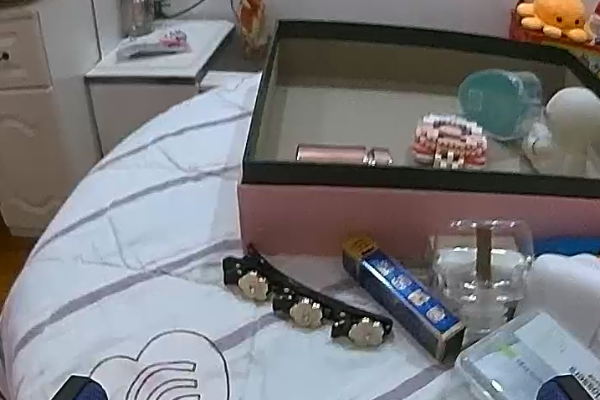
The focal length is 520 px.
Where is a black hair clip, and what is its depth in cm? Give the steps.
Pixel: (309, 309)
Endpoints: (223, 258), (382, 342)
Size in the image = √((382 - 223)² + (342 - 258)²) = 180 px
True size ≈ 9.3 cm
Depth = focal length × true size / size in the image = 520 × 9.3 / 180 = 26.9 cm
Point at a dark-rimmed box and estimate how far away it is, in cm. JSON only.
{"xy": [331, 82], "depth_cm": 45.2}
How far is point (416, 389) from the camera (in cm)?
22.1
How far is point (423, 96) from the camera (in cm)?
44.1
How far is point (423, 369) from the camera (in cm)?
23.0
